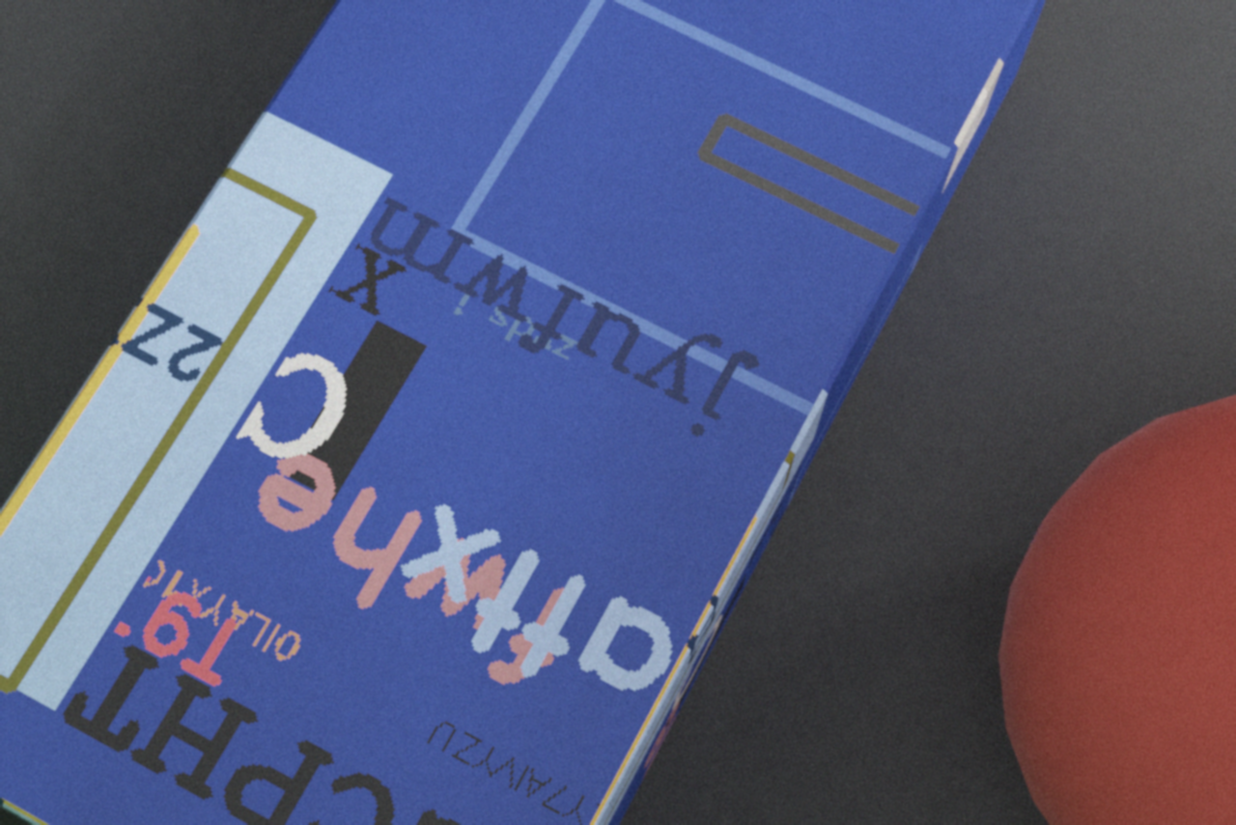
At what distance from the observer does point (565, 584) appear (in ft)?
0.887

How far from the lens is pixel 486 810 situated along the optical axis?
0.261 meters

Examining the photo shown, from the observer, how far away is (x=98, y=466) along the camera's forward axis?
0.902 feet

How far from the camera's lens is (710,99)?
0.294 metres

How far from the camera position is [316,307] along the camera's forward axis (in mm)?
282

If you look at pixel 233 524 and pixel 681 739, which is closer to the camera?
pixel 233 524

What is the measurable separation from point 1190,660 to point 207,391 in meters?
0.128

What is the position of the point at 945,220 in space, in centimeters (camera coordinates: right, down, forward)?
(5.2, -3.0, 33.3)

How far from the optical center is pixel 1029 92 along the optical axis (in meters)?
0.341

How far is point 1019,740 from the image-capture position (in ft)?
0.893

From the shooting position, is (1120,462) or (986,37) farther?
(986,37)

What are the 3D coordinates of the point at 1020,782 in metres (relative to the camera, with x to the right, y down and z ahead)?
(0.058, 0.053, 0.304)

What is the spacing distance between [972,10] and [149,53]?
13.3 cm

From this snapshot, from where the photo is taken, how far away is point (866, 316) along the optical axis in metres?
0.284

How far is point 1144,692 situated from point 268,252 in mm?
127

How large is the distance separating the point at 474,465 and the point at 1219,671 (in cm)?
9.6

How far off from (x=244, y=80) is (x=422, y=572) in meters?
0.107

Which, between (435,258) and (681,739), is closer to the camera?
(435,258)

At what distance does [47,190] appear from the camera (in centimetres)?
33.3

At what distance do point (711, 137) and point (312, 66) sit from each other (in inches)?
2.21

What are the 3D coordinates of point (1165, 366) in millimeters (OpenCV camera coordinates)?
(84, -7, 326)
